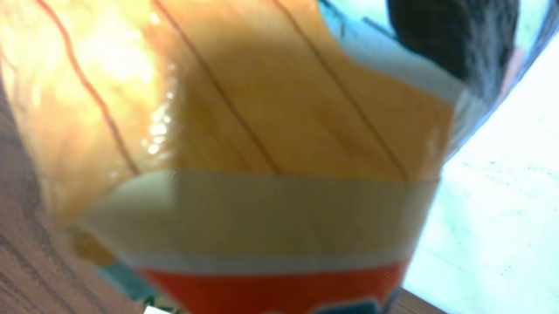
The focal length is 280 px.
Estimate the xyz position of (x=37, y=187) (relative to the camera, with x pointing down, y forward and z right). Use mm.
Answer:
(28, 244, -207)

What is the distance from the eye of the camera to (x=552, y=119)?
165mm

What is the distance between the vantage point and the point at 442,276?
24.8cm

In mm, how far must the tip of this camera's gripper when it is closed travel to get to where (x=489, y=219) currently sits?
194

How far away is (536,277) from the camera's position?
8.49 inches

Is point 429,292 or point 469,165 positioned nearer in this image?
point 469,165

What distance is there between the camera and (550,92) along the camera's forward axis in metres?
0.16

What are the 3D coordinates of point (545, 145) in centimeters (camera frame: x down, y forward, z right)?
(-0.6, 17.2, 16.5)

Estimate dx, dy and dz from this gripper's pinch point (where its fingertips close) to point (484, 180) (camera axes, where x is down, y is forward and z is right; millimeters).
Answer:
(-18, 101, 145)

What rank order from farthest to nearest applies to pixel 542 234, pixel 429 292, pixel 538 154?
1. pixel 429 292
2. pixel 542 234
3. pixel 538 154

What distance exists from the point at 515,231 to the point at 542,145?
70mm

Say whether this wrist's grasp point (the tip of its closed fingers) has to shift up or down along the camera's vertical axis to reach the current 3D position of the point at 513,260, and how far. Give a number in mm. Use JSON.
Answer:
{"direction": "down", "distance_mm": 46}

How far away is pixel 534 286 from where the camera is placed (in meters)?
0.22

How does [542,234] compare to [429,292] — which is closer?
[542,234]

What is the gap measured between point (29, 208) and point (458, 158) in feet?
1.09

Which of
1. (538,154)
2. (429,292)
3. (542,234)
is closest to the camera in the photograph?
(538,154)

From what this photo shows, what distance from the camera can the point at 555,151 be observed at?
172 millimetres

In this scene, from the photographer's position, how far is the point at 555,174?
0.582 feet

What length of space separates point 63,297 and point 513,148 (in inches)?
12.29

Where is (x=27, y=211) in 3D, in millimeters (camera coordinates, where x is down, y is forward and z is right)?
(45, 226, -201)

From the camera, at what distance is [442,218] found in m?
0.22

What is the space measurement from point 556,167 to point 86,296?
31.9 cm

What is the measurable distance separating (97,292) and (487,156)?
284mm

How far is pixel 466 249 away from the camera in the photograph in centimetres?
22.6

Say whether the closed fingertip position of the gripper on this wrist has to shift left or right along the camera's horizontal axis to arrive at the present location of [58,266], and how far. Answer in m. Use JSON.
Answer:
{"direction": "left", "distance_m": 0.157}

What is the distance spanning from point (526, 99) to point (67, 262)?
0.32 m

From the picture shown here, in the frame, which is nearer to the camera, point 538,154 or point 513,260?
point 538,154
